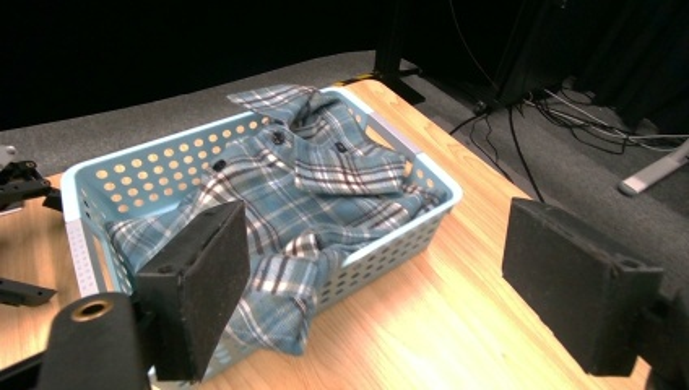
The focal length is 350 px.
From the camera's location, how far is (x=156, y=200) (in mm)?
371

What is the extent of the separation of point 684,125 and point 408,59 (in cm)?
128.8

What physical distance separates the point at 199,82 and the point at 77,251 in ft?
4.57

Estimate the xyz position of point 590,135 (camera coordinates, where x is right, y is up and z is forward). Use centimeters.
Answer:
(117.2, 28.1, 166.5)

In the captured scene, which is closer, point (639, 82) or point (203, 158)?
point (203, 158)

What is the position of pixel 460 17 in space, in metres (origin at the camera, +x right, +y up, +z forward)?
(0.475, 0.722, 1.427)

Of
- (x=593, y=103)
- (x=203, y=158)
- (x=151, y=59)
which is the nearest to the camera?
(x=203, y=158)

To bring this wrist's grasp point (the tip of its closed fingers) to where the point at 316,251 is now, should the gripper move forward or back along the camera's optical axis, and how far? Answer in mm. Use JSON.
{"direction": "forward", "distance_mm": 140}

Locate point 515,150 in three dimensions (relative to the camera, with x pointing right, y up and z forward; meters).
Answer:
(0.760, 0.197, 1.555)

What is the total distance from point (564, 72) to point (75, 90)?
218.2 centimetres

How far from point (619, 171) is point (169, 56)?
1.91 metres

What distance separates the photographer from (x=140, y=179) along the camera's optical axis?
34.7 centimetres

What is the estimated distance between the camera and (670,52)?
1.51 metres

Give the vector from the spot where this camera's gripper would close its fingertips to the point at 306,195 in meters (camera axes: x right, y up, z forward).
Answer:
(-0.040, 0.006, 0.180)

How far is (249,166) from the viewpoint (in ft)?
0.94

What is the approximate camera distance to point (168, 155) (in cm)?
34.9

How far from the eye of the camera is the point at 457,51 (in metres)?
1.55

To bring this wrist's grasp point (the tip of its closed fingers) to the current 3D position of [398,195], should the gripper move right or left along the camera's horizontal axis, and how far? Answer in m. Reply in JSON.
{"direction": "right", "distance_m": 0.044}

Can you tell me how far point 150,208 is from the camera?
0.37m

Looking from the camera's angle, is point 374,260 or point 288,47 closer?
point 374,260

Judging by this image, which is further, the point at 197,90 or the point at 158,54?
the point at 197,90

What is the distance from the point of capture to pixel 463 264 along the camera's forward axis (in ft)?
1.21

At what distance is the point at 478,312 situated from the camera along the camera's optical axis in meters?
0.34

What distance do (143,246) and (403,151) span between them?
257 millimetres

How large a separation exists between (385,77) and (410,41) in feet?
0.73

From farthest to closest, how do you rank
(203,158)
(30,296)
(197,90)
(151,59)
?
1. (197,90)
2. (151,59)
3. (203,158)
4. (30,296)

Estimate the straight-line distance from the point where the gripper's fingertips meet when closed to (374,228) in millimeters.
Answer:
201
